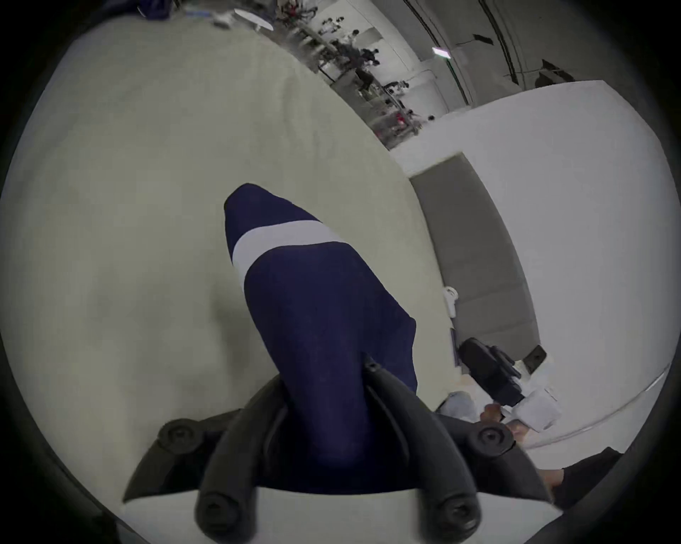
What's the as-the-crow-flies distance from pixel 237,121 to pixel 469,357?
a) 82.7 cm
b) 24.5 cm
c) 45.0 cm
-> c
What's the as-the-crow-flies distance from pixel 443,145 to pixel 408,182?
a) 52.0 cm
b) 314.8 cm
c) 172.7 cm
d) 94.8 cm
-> a
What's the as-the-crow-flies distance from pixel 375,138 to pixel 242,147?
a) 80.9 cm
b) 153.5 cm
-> a
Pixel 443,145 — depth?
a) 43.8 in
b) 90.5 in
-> a
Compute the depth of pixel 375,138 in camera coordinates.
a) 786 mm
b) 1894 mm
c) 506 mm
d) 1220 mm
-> a
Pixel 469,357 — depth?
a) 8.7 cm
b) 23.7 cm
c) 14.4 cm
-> b
